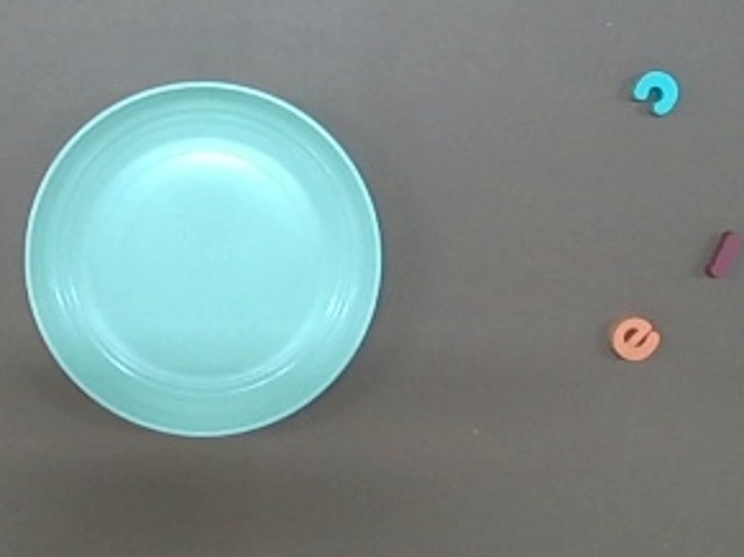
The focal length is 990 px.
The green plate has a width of 0.198 metres.
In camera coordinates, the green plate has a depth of 0.565 metres.
